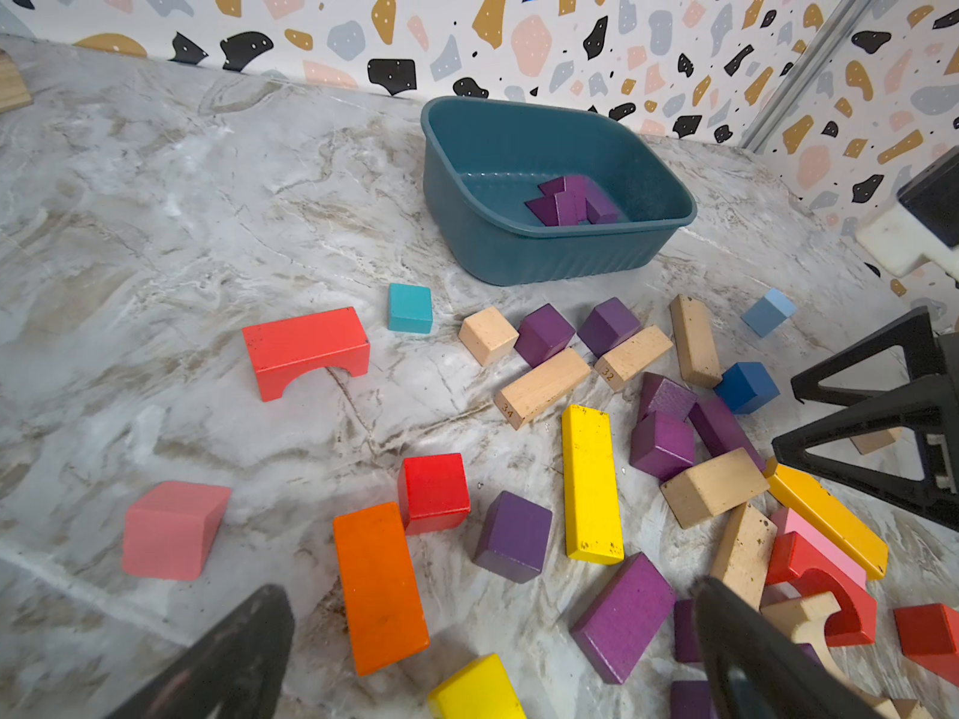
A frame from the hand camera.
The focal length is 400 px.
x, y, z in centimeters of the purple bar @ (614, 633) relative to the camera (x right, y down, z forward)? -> (5.9, 12.2, 19.8)
